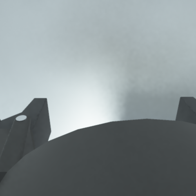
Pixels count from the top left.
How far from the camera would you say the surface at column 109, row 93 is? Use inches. 6.7 inches
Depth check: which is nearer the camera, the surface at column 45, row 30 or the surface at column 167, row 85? the surface at column 45, row 30
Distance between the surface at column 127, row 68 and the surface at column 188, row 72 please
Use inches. 2.0 inches
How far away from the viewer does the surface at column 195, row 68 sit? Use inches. 6.3 inches
